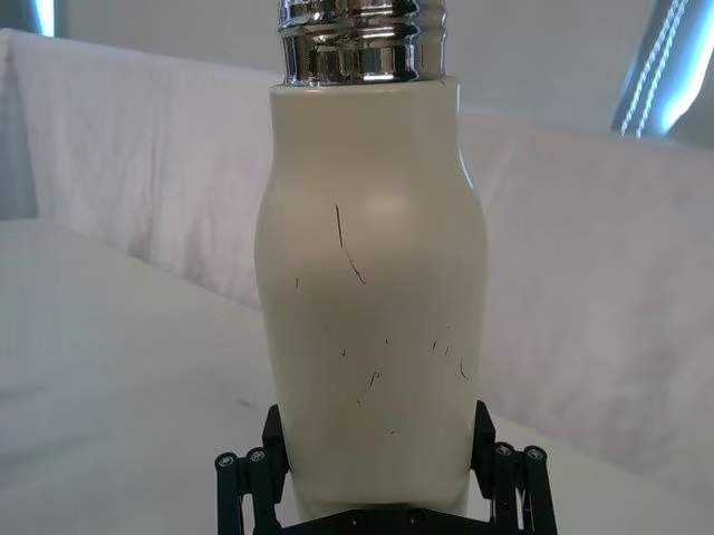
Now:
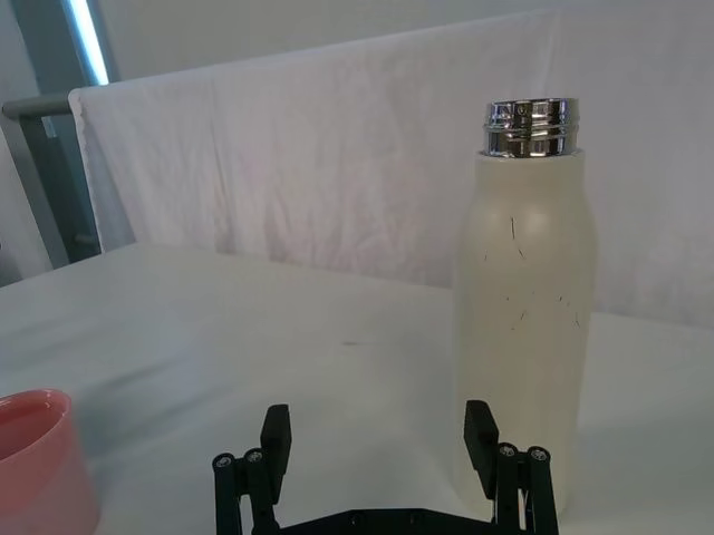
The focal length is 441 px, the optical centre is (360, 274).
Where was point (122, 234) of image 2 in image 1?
[23, 203]
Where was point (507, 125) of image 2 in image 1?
moved
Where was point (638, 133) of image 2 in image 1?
[570, 253]
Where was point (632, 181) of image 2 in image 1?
[555, 296]
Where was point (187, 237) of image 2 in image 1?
[99, 226]
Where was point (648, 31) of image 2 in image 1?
[597, 165]
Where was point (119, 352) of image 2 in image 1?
out of view
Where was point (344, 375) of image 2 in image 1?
[228, 443]
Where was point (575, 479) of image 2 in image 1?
out of view
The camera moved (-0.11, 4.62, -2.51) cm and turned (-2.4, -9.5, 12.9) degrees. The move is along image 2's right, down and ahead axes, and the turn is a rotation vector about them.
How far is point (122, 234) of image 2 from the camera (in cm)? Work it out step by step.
Match in image 1: (23, 203)
Lens distortion: small
Corrected for the turn = (23, 203) rotated by (2.4, 9.5, -12.9) degrees = (117, 254)
Parallax in y = 254 - 234 = 20 px
Pixels from centre = 254 - 274 = -20 px
Depth = (focal length * move down - pixels from centre * move ahead) / parallax = (441 * 4.62 - (-20) * (-2.51)) / 20 = (2037.42 - 50.2) / 20 = 1987.22 / 20 = 99.4 cm
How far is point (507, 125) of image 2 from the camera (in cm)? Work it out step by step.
Match in image 1: it moved, so can't triangulate
Depth by eye: about 19.1 cm
